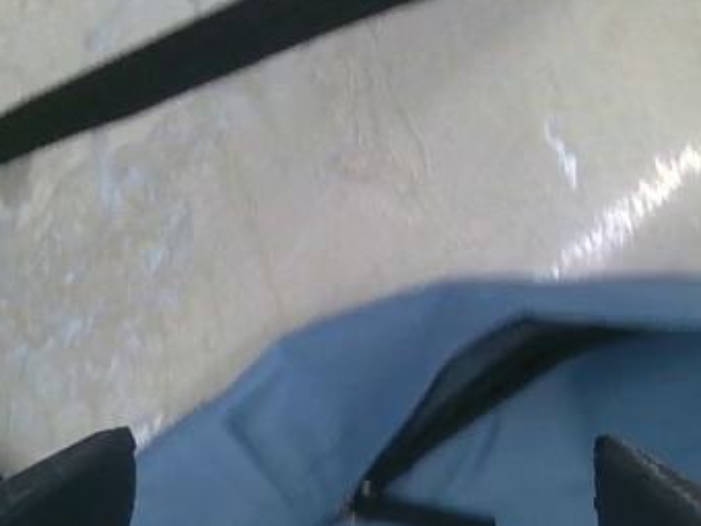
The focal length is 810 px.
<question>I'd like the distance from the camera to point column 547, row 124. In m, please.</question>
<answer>0.302</answer>
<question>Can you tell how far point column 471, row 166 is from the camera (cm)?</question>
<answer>30.2</answer>
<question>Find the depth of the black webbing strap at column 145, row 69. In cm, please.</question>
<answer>32.2</answer>
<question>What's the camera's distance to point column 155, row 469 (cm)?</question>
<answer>25.6</answer>
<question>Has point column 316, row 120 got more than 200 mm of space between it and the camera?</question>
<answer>yes</answer>
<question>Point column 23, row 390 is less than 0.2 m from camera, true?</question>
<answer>no</answer>
